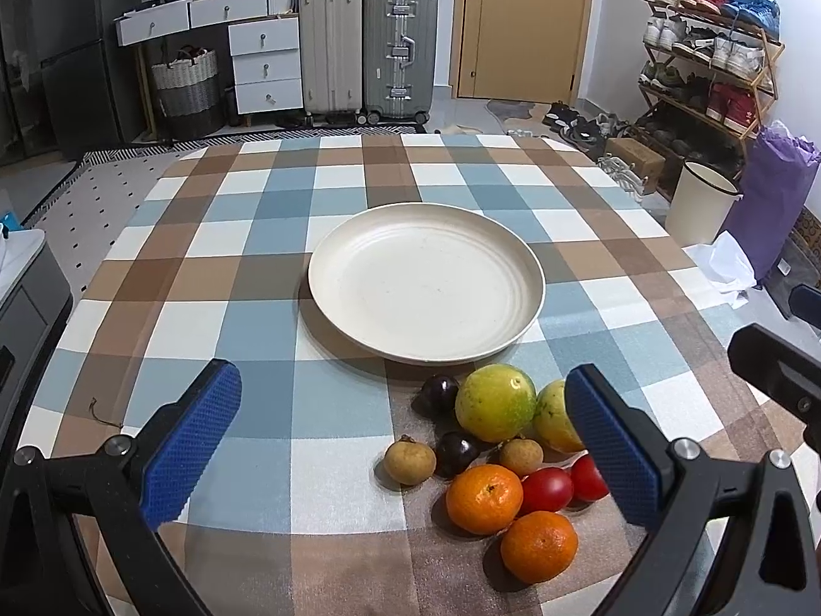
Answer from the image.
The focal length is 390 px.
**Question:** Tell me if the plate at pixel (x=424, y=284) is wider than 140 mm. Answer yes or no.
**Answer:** yes

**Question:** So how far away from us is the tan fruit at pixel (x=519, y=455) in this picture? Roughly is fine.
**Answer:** 233 mm

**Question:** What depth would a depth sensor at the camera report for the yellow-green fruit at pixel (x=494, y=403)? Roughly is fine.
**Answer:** 238 mm

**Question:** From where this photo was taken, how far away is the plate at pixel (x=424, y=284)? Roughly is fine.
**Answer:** 400 mm

